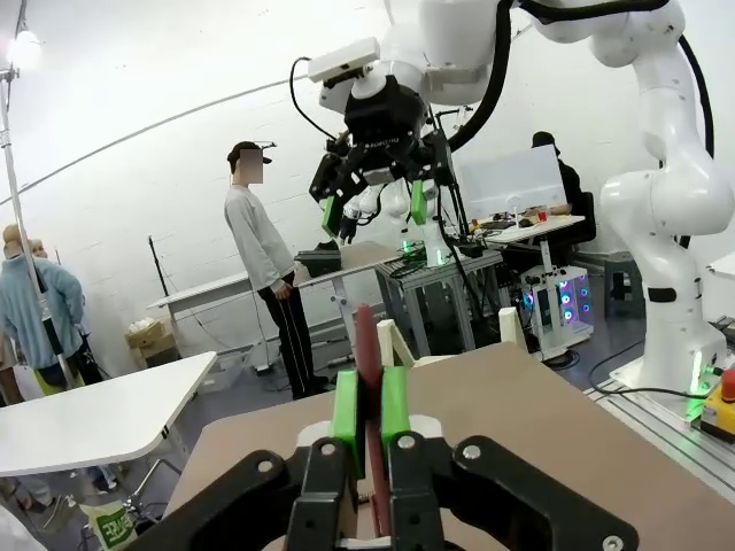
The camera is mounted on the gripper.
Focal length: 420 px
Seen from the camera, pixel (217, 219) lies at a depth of 3.97 m.
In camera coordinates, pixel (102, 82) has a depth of 3.52 m.
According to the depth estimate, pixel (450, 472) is 0.10 m from the camera.
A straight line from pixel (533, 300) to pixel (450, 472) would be 2.47 m long.
